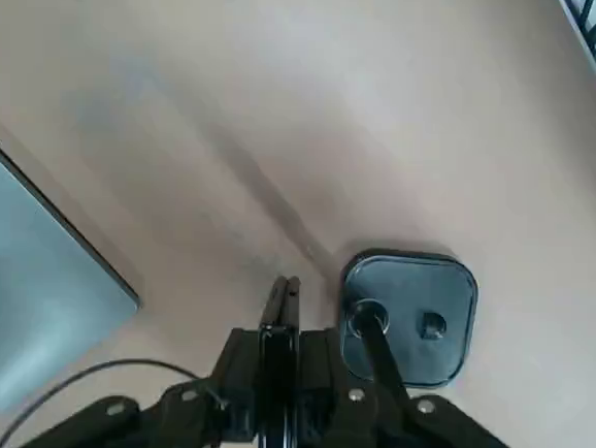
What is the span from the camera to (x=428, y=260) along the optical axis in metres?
0.343

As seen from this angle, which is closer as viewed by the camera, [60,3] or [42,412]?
[60,3]

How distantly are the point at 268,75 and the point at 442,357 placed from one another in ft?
0.957

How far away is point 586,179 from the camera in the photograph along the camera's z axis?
13.07 inches

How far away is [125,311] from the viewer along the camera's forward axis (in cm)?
37.8

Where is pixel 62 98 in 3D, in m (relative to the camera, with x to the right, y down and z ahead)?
(-0.198, -0.105, 0.340)

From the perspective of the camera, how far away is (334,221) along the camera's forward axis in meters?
0.354

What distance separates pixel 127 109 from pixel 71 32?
0.072 m

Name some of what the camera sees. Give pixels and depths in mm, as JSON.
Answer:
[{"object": "phone", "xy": [39, 284], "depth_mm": 375}]

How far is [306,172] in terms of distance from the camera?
34.5 cm

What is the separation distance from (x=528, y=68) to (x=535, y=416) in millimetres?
336

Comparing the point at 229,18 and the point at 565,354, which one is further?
the point at 565,354

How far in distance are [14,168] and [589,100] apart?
0.490 meters

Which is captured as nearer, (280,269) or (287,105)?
(287,105)

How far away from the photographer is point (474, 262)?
35.7cm

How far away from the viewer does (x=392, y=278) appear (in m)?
0.348

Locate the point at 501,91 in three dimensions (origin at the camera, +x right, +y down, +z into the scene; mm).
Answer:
(166, -108, 318)

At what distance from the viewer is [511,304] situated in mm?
365
